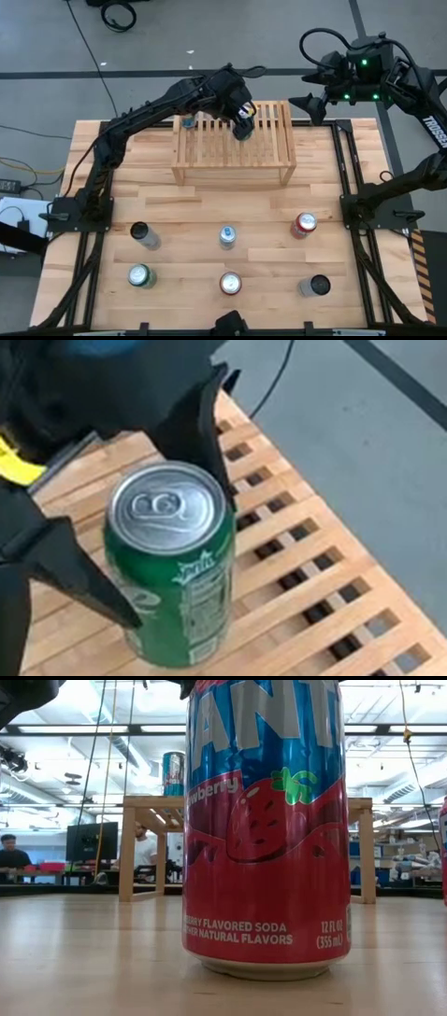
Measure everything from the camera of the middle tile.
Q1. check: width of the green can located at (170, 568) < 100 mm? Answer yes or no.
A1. Yes

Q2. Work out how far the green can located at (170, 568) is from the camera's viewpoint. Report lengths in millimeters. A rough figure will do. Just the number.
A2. 294

